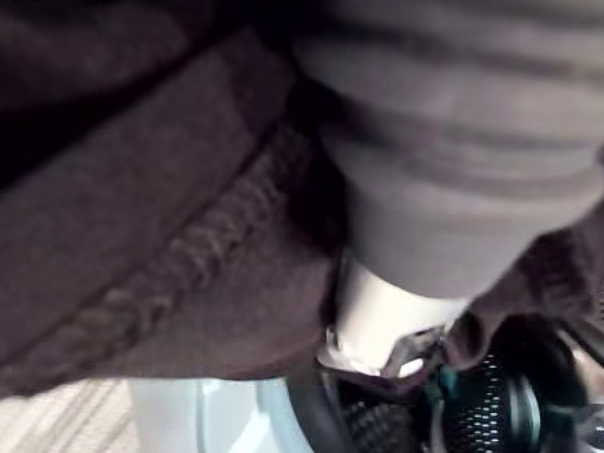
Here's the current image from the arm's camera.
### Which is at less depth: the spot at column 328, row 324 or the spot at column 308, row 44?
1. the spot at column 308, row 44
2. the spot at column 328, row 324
1.

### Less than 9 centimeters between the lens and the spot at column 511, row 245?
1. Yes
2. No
1.

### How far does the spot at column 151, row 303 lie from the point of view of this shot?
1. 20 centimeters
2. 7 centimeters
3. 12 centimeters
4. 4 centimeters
2.

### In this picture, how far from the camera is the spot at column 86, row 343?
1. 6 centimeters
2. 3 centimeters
1.

